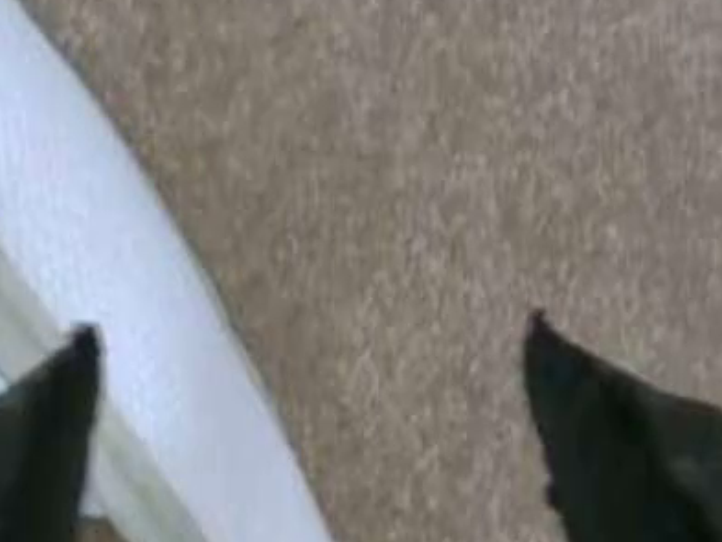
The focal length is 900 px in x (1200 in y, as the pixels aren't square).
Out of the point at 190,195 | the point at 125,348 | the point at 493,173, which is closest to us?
the point at 125,348

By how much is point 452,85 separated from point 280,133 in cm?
6.7

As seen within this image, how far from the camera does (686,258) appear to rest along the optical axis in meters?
0.359

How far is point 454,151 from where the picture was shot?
0.310 metres

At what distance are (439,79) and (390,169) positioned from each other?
31 millimetres

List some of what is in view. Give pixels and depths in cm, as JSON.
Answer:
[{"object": "floor", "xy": [195, 129], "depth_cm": 26.3}]

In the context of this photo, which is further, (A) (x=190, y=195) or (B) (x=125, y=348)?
(A) (x=190, y=195)

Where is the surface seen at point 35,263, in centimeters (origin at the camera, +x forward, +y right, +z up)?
(15.5, -5.8, 0.1)

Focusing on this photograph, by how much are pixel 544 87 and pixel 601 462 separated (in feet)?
0.749

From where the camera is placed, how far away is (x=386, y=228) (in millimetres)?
293

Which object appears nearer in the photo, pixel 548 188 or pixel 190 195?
pixel 190 195

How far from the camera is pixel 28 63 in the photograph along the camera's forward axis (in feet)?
0.645

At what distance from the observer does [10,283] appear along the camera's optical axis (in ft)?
0.480

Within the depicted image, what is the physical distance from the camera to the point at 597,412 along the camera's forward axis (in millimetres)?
117

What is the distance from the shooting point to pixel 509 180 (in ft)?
1.051

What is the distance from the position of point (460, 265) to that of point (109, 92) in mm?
123

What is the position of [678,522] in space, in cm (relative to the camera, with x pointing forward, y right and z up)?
(9.8, 3.3, -2.0)

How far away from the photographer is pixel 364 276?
11.32 inches
